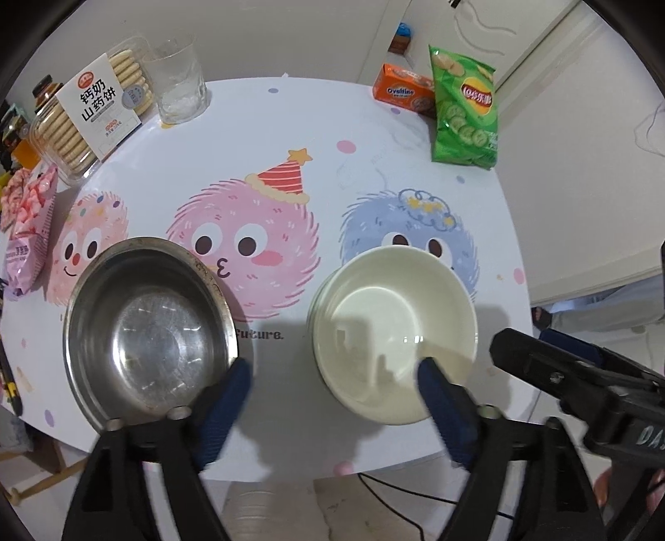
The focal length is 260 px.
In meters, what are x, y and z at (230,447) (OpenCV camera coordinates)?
(-0.098, 0.165, 0.186)

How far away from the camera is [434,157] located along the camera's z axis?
320 millimetres

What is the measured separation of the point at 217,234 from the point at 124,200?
149 mm

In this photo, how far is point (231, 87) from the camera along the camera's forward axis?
0.31 m

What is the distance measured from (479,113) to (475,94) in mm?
32

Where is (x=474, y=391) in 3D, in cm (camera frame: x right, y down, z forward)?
(17.2, 14.1, 24.8)

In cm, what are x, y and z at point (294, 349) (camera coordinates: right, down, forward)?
(-3.5, 7.3, 22.6)

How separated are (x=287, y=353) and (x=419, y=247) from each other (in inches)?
7.27

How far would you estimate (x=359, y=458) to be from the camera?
20.5cm

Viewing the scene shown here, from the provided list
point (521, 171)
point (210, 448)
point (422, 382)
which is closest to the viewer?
point (210, 448)

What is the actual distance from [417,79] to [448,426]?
0.44 m

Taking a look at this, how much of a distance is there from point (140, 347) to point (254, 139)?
270 millimetres

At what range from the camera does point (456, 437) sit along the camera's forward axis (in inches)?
2.38

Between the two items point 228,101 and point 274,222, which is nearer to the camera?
point 274,222

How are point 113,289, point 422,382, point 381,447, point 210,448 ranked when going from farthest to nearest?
point 381,447 → point 113,289 → point 422,382 → point 210,448

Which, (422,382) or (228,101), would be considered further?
(228,101)

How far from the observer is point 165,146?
0.850 feet

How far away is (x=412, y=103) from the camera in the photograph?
341 millimetres

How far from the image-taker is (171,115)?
0.26m

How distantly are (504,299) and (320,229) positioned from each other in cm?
25.9

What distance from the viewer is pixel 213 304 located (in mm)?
174

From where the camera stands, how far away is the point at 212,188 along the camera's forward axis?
25.4 cm

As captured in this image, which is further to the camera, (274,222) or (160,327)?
(274,222)
